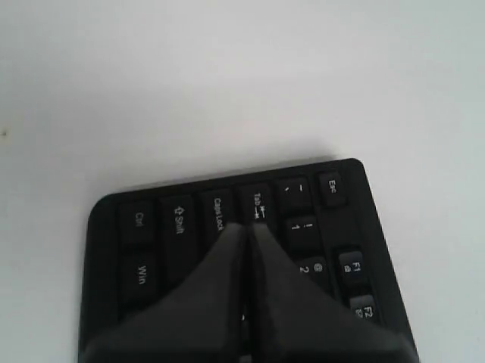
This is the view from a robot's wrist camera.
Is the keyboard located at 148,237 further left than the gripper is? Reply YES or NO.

YES.

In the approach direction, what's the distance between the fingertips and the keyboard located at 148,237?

That'd be 5.1 cm.

